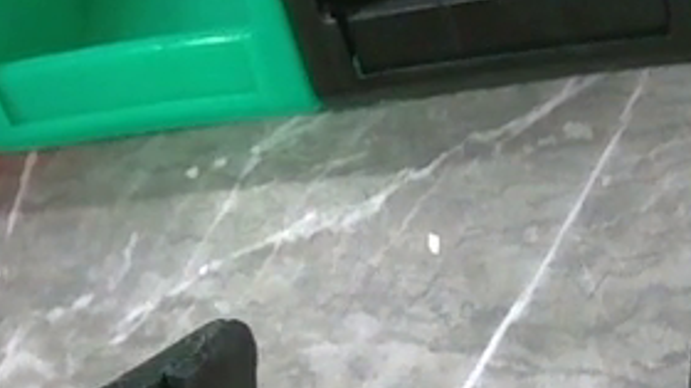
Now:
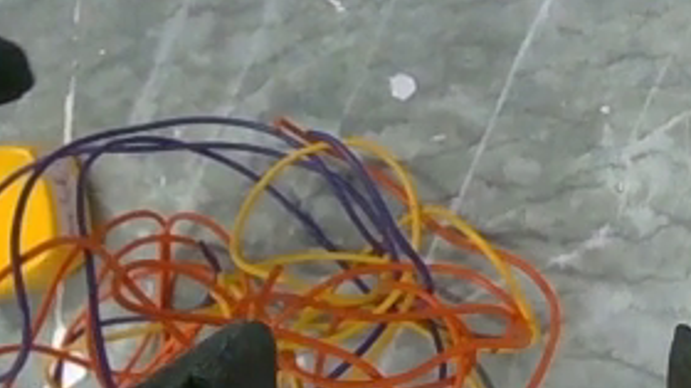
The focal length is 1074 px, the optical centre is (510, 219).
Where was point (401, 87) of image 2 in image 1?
out of view
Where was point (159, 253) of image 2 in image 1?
out of view
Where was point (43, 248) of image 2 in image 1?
out of view
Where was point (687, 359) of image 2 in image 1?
on the gripper
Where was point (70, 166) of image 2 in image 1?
out of view
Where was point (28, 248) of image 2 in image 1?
out of view
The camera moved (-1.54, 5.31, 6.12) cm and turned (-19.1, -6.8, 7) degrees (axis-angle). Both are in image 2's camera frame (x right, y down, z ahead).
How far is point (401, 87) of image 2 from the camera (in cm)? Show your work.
Same point in image 1: out of view, so can't triangulate
Depth ≈ 27.6 cm
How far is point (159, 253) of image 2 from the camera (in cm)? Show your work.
Same point in image 1: out of view, so can't triangulate
Depth ≈ 31.2 cm
